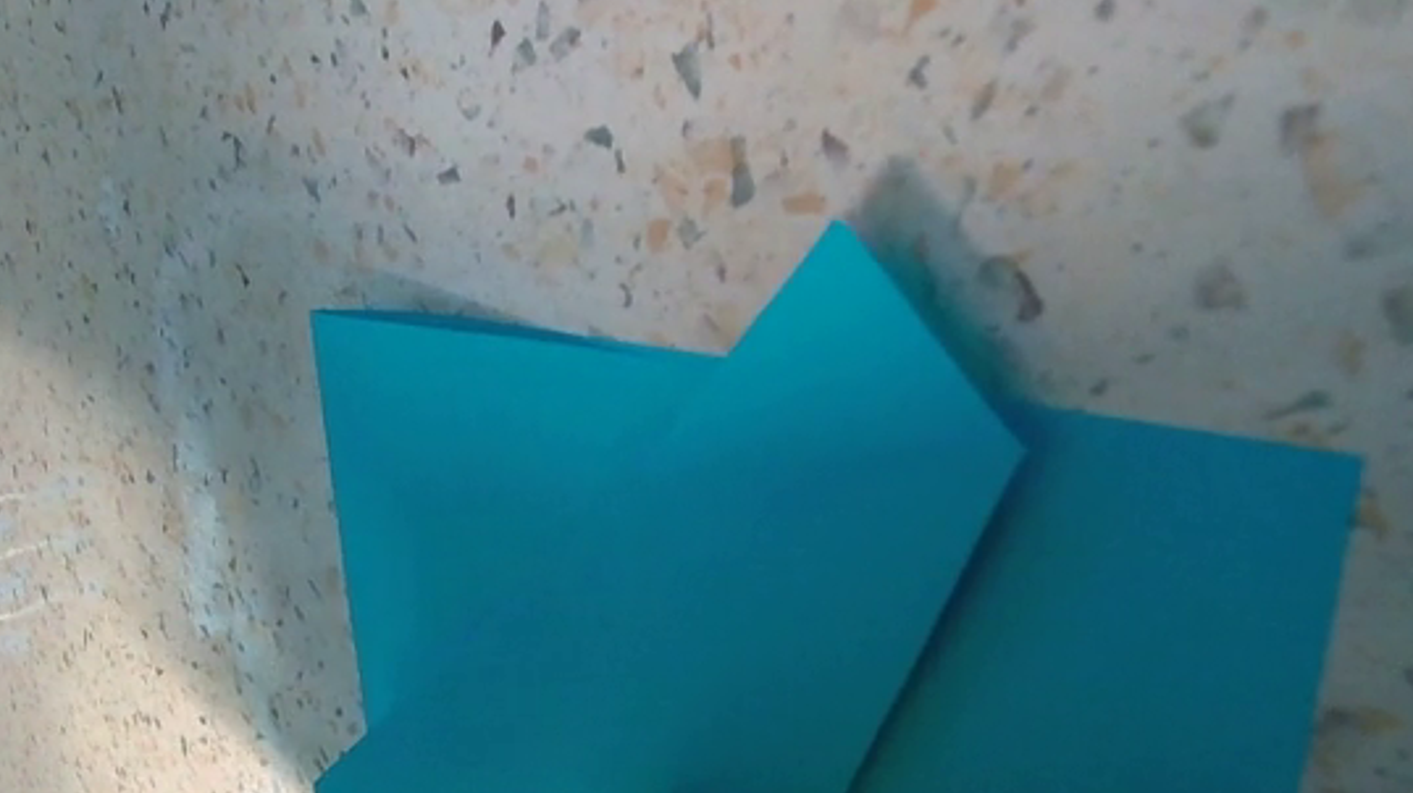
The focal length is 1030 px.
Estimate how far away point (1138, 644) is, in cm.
6.0
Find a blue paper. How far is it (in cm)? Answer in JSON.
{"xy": [1083, 773], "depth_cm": 6.4}
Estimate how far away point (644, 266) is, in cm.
8.1
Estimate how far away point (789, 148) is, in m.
0.070
